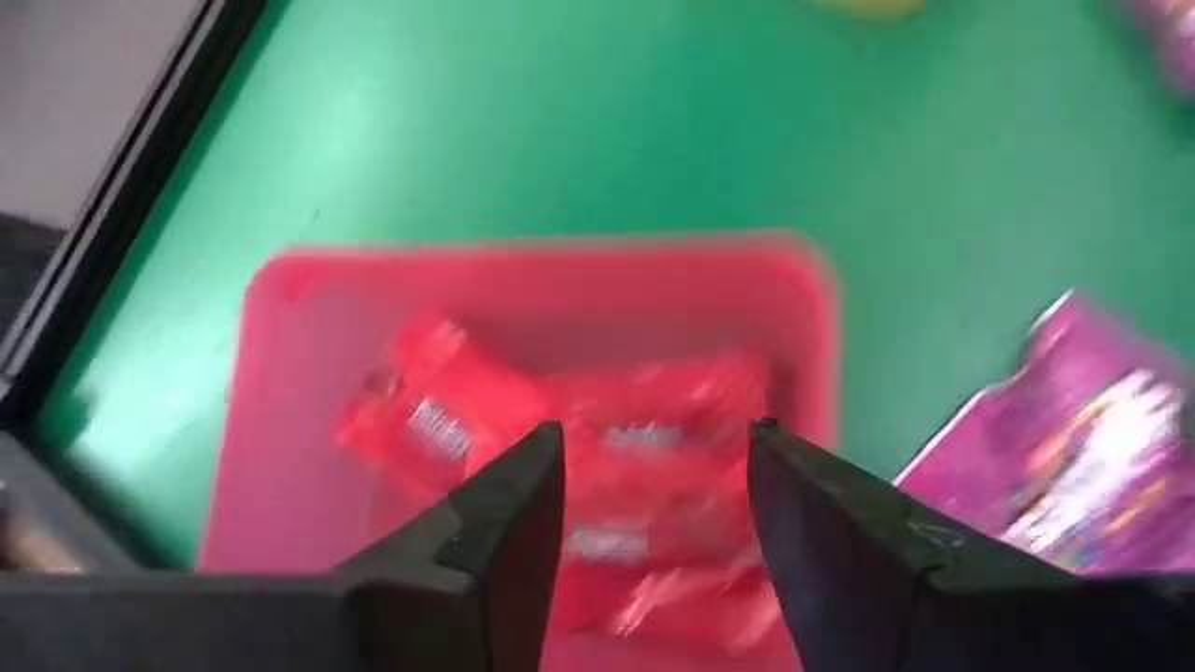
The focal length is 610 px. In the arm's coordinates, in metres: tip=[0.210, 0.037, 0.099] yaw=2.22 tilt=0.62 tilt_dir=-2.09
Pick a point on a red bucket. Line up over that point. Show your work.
Red bucket: at (299, 411)
Going straight down, the gripper lands at: (703, 458)
Error right in the picture ≈ -0.140 m
Error up in the picture ≈ 0.016 m
Picture right, in the arm's axes = (cos(yaw), sin(yaw)) = (cos(2.22), sin(2.22)) = (-0.605, 0.797)
Picture up, in the arm's axes = (-sin(yaw), cos(yaw)) = (-0.797, -0.605)
Move = error right · picture right + error up · picture up = -0.140 · (-0.605, 0.797) + 0.016 · (-0.797, -0.605) = (0.072, -0.121) m
Goal = tip + move = (0.210, 0.037) + (0.072, -0.121) = (0.282, -0.084) m
Distance to move = √(0.072² + (-0.121)²) = 0.141 m
Lined up before the move (within 0.02 m)? 0.141 ≥ 0.02, so no
